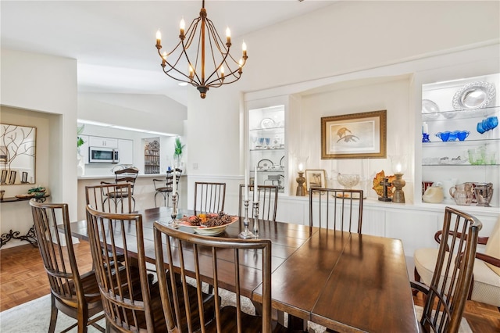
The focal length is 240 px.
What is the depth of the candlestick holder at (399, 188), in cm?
266.6
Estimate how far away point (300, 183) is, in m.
3.24
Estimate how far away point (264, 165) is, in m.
3.62
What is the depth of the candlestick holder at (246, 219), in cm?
164.0
